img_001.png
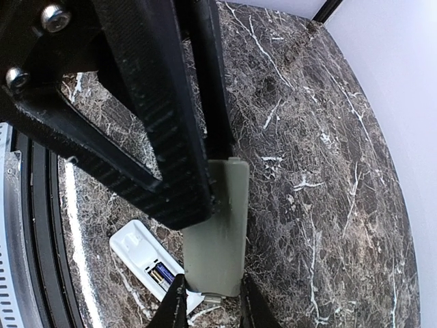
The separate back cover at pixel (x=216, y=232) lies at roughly 82 millimeters from the camera.
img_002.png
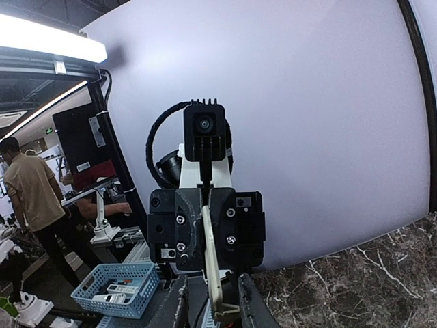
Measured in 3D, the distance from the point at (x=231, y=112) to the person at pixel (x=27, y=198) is 1733 millimeters.
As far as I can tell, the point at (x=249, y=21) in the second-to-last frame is 480 millimeters from the camera.
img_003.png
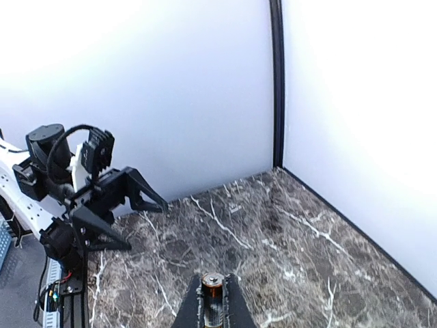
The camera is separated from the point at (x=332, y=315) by 362 millimeters.
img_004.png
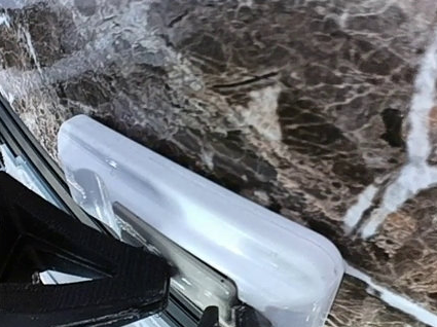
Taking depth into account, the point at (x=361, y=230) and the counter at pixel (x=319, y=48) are 46 millimeters apart.
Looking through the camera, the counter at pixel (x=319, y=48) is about 69 millimeters away.
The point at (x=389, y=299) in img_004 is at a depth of 87 millimeters.
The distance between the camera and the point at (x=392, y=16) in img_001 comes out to 408 millimeters.
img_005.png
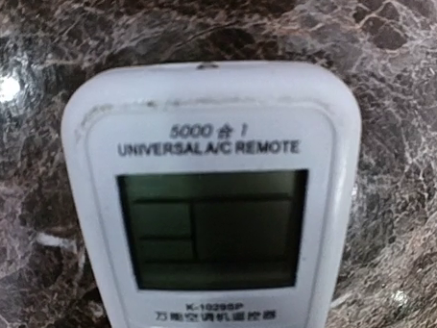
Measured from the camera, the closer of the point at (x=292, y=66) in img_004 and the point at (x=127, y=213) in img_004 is the point at (x=292, y=66) in img_004.
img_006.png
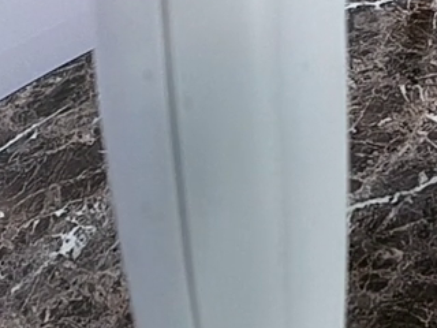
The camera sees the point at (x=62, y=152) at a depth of 419 millimeters.
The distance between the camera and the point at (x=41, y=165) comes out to 413 millimeters.
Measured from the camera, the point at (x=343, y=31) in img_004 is 64 millimeters away.
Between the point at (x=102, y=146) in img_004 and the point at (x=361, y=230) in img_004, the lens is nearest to the point at (x=361, y=230) in img_004.
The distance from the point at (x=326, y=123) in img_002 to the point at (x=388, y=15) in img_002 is 429 millimeters.
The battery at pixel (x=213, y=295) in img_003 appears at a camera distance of 86 millimeters.
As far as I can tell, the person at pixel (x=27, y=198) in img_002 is 1413 millimeters from the camera.
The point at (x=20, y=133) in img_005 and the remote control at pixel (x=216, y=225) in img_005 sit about 53 millimeters from each other.
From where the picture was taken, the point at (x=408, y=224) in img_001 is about 433 millimeters away.
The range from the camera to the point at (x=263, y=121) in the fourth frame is 89 millimeters.
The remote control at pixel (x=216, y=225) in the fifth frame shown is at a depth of 55 millimeters.
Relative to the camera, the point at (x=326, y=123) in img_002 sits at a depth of 590 millimeters.
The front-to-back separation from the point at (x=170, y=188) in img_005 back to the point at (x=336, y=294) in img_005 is 51 millimeters.
